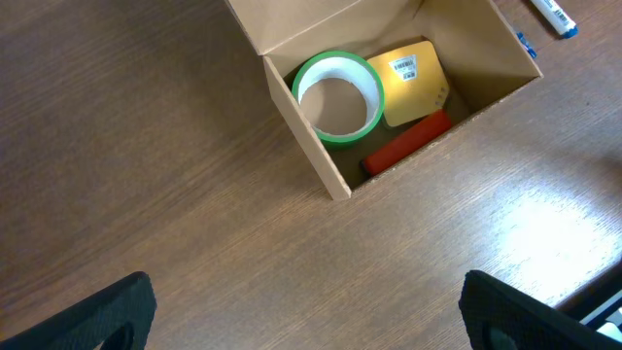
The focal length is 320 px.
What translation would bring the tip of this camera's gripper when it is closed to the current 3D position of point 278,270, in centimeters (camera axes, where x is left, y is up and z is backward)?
(3.4, -6.7, -23.7)

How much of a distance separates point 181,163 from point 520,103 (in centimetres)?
38.8

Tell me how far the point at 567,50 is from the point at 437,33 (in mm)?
169

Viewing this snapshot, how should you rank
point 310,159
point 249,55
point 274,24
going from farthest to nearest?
point 249,55 > point 310,159 > point 274,24

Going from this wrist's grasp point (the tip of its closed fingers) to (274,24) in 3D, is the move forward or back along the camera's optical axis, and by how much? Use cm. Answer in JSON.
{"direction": "forward", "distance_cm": 15.7}

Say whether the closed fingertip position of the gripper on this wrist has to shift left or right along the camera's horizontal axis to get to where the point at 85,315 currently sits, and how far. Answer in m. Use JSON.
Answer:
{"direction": "left", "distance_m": 0.048}

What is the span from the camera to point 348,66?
0.32 metres

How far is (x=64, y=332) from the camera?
2.42 inches

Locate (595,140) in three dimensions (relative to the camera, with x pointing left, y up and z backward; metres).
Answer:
(-0.325, 0.040, -0.358)

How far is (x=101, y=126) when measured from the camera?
34.1 cm

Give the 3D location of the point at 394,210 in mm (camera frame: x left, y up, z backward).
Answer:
(-90, -38, -342)

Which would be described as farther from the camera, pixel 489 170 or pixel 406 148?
pixel 489 170

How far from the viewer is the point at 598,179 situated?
1.159 ft

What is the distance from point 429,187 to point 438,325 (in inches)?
5.78

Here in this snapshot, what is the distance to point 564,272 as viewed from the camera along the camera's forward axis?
34.2 cm

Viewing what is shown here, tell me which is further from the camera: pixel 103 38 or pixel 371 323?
pixel 103 38

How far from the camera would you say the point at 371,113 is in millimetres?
319

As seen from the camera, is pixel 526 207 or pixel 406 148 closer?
pixel 406 148

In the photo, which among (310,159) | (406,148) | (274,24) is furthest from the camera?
(310,159)

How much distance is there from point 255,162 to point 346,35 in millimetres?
160

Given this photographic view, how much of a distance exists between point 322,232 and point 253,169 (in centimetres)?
10.1

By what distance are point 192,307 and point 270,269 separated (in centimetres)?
8.9

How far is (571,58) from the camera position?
1.202 feet

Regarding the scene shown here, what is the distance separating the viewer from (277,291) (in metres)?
0.33

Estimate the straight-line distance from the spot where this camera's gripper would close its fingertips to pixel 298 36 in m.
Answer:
0.22

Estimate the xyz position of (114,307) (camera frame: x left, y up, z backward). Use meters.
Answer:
(0.048, -0.032, -0.076)

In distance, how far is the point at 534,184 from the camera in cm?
35.0
